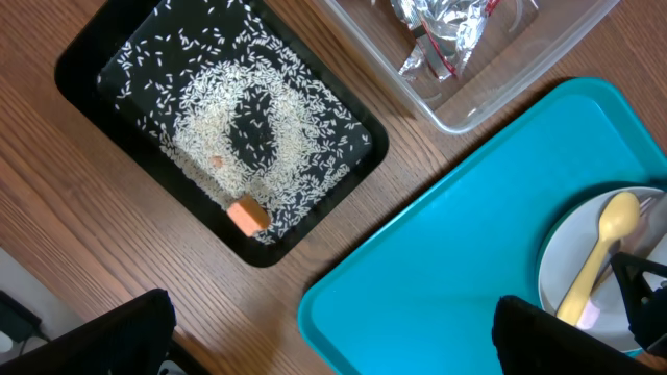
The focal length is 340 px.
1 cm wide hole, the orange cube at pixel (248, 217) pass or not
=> no
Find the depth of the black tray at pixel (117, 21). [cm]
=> It's 30.7 cm away.
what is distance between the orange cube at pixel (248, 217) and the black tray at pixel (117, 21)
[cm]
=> Roughly 21.6 cm.
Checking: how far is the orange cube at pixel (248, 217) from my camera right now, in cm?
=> Depth: 32.2 cm.
